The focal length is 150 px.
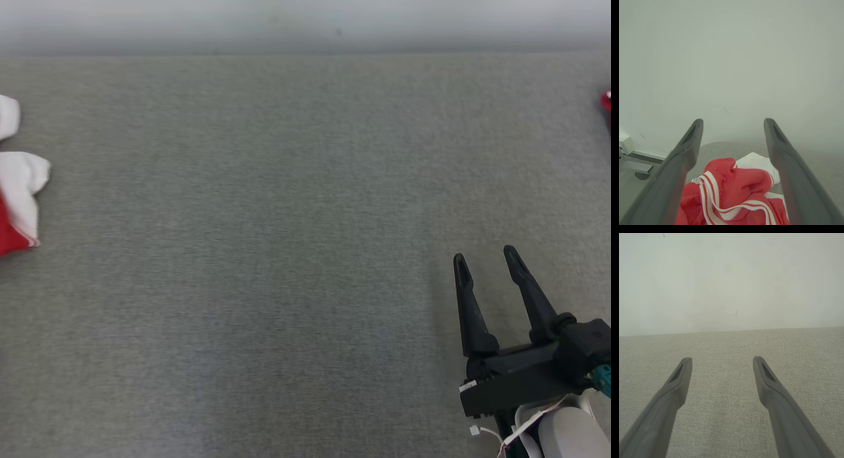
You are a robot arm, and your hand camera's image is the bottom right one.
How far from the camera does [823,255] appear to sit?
0.414 meters

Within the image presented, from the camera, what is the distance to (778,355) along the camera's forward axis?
0.254 meters

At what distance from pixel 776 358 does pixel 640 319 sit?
575mm

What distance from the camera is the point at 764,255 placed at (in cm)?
43.8

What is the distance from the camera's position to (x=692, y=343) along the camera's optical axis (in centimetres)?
33.5

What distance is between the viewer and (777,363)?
0.234m

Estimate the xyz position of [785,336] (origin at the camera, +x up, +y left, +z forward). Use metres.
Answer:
(0.019, -0.112, 0.318)

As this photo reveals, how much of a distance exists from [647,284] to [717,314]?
0.875 feet

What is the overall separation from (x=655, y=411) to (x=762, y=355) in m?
0.212

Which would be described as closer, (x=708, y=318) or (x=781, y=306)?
(x=781, y=306)

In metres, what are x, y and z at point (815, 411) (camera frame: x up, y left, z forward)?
(-0.070, -0.090, 0.157)

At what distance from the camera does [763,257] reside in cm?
44.0

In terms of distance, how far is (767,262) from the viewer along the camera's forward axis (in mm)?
445

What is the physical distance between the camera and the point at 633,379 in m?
0.239

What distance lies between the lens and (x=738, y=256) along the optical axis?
45.1cm

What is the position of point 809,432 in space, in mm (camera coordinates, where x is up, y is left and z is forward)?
(-35, -31, 58)

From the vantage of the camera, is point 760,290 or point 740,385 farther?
point 760,290

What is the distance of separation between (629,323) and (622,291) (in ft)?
0.400

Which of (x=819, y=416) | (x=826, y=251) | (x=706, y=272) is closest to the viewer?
(x=819, y=416)

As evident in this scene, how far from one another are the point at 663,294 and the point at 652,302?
0.185 feet

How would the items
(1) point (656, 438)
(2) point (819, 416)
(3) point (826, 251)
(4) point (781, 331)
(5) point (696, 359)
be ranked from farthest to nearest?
(3) point (826, 251)
(4) point (781, 331)
(5) point (696, 359)
(2) point (819, 416)
(1) point (656, 438)

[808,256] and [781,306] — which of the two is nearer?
[808,256]

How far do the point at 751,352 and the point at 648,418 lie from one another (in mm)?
222
